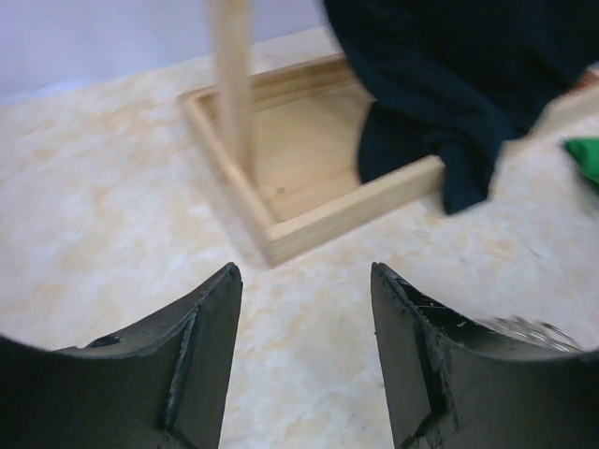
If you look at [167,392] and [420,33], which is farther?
[420,33]

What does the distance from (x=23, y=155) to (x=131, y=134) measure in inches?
4.82

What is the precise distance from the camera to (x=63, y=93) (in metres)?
0.501

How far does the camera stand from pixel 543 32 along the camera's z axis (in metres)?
0.358

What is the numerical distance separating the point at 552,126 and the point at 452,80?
8.13 inches

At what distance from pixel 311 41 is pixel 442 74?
30.8 cm

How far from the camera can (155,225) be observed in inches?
15.14

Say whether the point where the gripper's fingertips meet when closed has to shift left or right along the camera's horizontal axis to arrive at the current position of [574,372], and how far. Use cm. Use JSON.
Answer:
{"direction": "right", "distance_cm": 2.9}

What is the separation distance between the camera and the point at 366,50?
0.403 metres

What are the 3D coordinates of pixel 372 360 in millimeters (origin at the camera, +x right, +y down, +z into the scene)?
(59, 118, 318)

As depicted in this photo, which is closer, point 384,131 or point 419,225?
point 419,225

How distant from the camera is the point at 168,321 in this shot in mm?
87

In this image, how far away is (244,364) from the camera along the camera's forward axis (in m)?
0.309

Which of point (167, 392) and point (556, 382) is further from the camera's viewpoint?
point (167, 392)

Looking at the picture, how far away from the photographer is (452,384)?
0.210 ft

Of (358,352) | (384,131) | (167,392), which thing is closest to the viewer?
(167,392)

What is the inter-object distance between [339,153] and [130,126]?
272mm

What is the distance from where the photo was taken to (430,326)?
0.086 m

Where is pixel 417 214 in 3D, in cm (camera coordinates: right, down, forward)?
(12.9, -1.2, 41.6)

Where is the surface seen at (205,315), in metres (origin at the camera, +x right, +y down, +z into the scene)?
(-0.026, 0.024, 0.095)

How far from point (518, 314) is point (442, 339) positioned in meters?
0.332

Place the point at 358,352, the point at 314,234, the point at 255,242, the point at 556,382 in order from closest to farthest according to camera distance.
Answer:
the point at 556,382 → the point at 358,352 → the point at 314,234 → the point at 255,242

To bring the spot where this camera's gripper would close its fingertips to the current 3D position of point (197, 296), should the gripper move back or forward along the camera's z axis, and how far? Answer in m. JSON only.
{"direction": "back", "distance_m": 0.043}

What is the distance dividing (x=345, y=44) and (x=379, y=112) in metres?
0.117

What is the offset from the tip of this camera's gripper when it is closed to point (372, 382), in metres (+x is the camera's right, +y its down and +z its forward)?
(0.057, 0.114, 0.158)

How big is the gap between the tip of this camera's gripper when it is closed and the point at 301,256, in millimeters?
225

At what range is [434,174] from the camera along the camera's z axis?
1.308 feet
